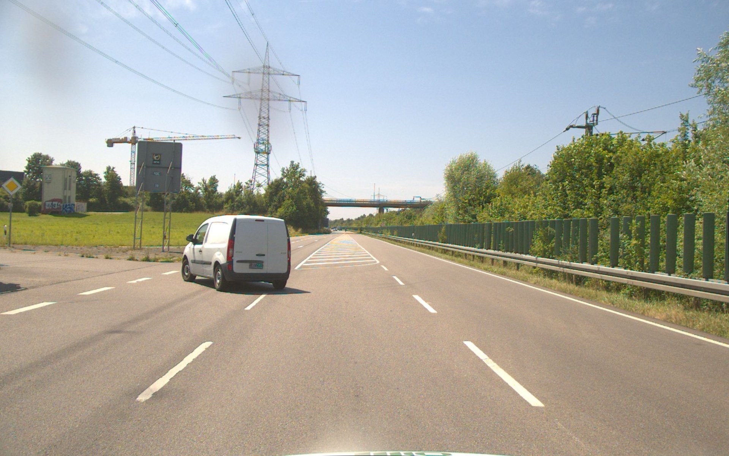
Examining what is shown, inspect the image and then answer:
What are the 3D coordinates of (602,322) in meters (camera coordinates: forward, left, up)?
(10.64, -4.02, -1.63)

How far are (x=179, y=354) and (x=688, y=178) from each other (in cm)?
1445

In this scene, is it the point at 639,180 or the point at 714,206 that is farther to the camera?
the point at 639,180

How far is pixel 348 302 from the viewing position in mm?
12877

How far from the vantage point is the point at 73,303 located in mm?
11763

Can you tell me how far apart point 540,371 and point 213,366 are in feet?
11.9

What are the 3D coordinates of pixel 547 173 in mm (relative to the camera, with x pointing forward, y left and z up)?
(26648, -7696, 2093)

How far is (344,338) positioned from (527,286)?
393 inches

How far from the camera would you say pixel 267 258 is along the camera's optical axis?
1451cm

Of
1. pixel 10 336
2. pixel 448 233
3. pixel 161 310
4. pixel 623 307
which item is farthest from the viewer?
pixel 448 233

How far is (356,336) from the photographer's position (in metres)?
8.84

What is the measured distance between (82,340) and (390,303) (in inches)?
247

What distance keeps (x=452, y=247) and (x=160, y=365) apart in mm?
30281

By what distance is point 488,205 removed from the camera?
41021mm

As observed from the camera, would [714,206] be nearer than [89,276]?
Yes

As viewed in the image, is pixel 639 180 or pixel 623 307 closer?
pixel 623 307

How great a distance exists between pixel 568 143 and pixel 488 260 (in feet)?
21.8

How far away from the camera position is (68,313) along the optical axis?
10.6 meters

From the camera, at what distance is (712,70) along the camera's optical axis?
49.2 ft

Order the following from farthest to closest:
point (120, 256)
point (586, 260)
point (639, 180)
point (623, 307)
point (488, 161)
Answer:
point (488, 161) → point (120, 256) → point (639, 180) → point (586, 260) → point (623, 307)

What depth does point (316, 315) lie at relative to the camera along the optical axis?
35.5 feet

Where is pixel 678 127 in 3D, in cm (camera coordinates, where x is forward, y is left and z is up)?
(1900, -953, 286)

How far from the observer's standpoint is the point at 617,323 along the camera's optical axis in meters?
10.5
